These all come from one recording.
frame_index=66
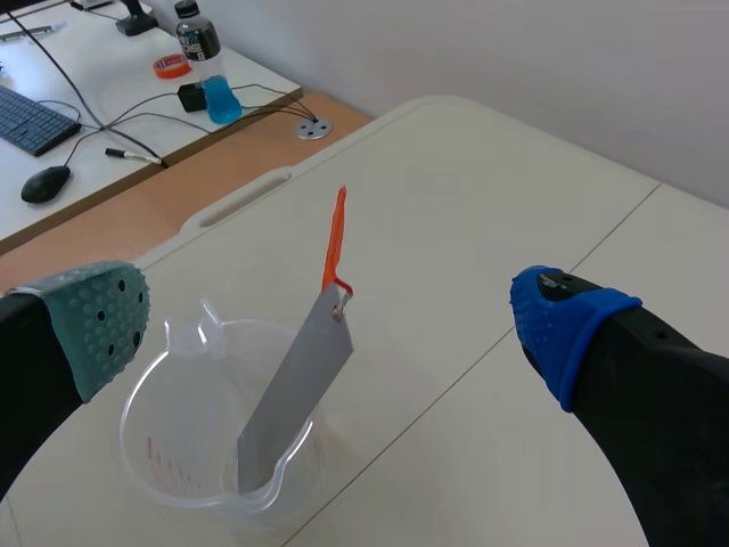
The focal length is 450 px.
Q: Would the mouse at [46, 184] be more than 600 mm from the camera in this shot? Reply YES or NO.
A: YES
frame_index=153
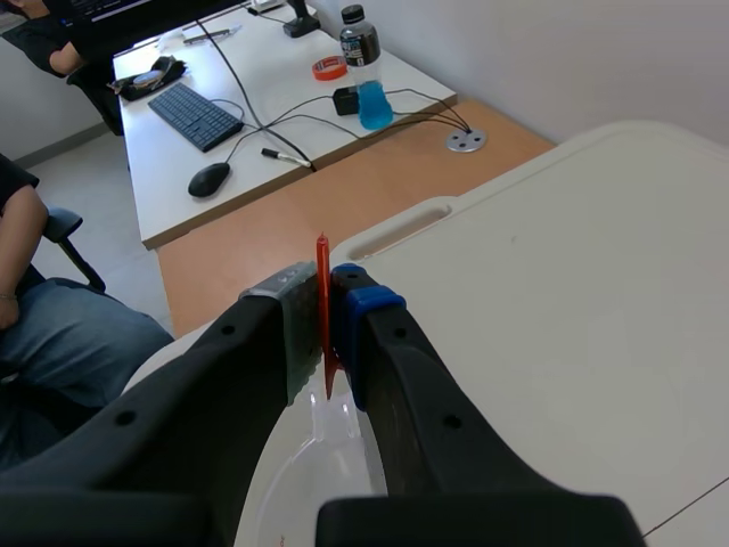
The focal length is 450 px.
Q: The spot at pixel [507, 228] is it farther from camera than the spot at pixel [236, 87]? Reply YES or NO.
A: NO
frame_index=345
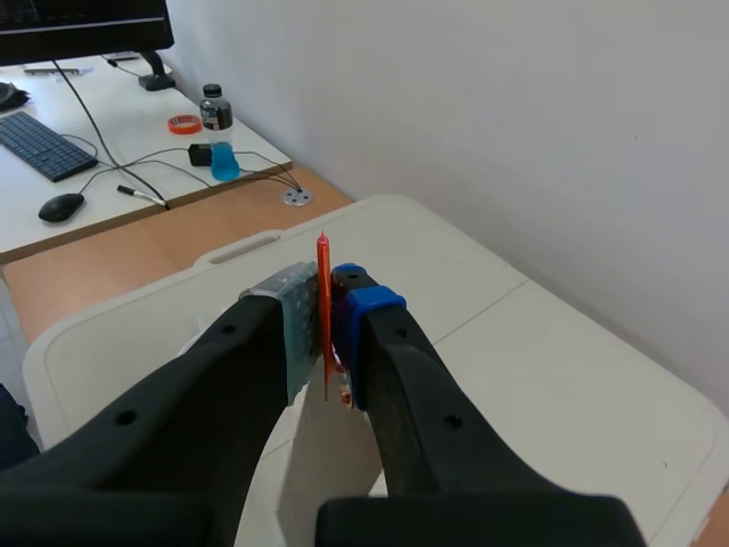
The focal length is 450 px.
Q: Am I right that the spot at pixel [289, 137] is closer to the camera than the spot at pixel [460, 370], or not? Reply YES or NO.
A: NO
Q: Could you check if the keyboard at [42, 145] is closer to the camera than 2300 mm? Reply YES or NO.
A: YES
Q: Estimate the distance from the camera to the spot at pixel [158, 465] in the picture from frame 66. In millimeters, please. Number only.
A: 213
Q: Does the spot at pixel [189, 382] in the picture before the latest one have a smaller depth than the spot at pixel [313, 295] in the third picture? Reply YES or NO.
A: YES
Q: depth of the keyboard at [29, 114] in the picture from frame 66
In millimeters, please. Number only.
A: 992
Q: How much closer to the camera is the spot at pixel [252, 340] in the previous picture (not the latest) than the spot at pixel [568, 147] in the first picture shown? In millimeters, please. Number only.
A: 346
